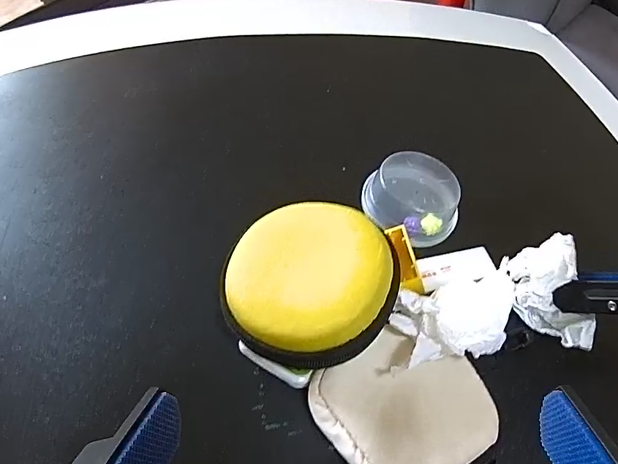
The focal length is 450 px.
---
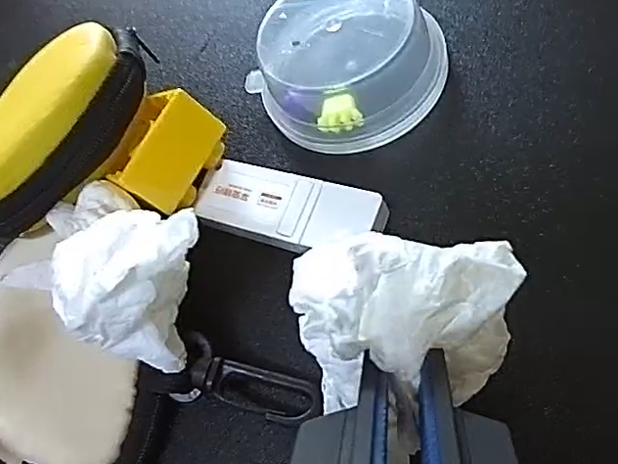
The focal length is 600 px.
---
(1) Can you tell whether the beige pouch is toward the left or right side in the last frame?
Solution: Left.
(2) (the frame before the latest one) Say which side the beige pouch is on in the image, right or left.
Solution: Right.
